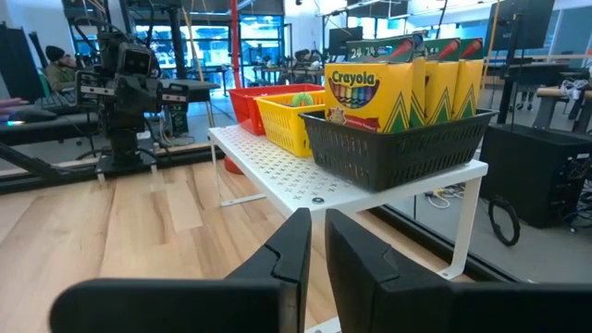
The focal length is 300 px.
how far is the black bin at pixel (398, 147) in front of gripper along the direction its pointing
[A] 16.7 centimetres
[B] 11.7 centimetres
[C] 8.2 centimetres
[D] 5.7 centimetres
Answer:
[B]
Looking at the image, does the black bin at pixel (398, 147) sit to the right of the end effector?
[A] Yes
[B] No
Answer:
[A]
